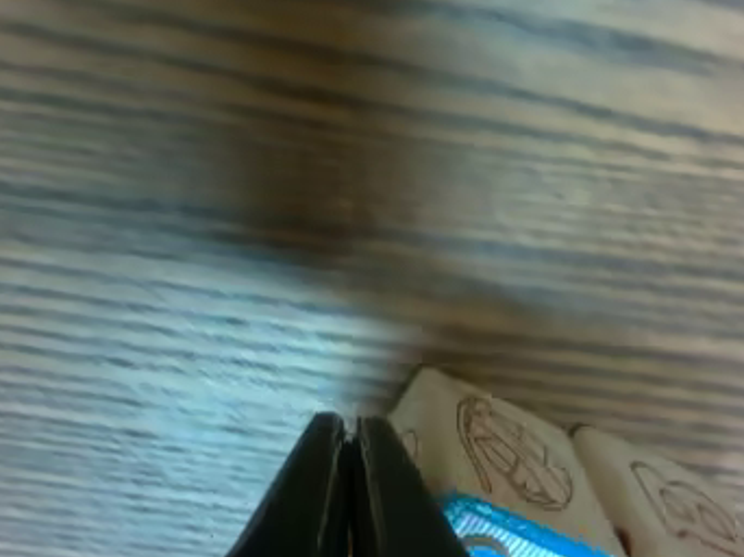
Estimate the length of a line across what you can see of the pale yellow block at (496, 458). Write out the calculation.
Real span ≈ 3.4 cm
Endpoints: (393, 413), (602, 505)
Span in pixels = √((602 - 393)² + (505 - 413)²) = 228 px
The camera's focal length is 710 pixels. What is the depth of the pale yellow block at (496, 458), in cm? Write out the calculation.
Depth = focal length · real span / span in pixels = 710 · 3.4 / 228 = 10.6 cm
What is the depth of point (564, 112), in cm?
10.5
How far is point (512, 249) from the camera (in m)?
0.11
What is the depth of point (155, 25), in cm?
10.2
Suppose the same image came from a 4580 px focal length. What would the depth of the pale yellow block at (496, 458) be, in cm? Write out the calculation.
Depth = focal length · real span / span in pixels = 4580 · 3.4 / 228 = 68.3 cm
